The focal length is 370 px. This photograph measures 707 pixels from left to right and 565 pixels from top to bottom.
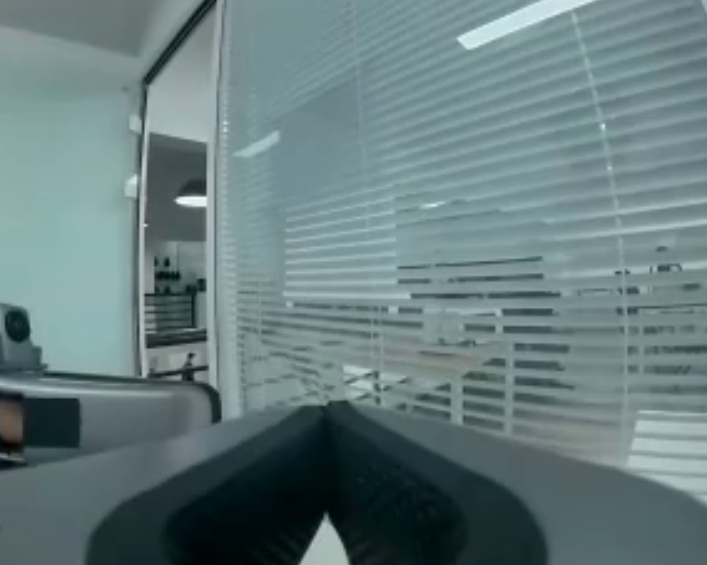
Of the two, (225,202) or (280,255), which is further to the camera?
(225,202)

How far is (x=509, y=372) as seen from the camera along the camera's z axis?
17.54 inches

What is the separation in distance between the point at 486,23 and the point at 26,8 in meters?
2.08

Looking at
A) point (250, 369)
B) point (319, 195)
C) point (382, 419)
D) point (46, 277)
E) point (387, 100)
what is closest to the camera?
point (382, 419)

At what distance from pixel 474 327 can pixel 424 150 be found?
24.9cm

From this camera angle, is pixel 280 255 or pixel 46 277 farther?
pixel 46 277

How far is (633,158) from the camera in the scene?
1.086ft

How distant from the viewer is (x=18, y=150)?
1.19 metres

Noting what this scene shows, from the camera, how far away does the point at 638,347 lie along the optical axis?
1.131 feet

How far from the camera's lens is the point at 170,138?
1635 millimetres

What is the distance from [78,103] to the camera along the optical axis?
52.30 inches

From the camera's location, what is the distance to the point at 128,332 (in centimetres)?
159.8

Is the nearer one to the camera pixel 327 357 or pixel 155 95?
pixel 327 357

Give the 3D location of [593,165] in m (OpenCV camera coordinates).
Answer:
(0.262, -0.118, 0.360)

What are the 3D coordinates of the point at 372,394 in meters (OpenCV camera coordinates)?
(0.030, 0.178, 0.597)

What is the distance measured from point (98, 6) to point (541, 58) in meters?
2.09

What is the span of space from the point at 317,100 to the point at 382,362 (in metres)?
0.48

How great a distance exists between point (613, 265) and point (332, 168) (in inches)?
17.87

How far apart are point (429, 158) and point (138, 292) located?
158.4cm

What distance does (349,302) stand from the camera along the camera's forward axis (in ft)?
2.05

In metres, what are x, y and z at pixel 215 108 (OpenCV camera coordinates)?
(-0.385, -0.482, 0.933)

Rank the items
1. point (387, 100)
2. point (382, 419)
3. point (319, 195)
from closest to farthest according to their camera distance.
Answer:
point (382, 419) < point (387, 100) < point (319, 195)

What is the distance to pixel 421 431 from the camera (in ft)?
0.30
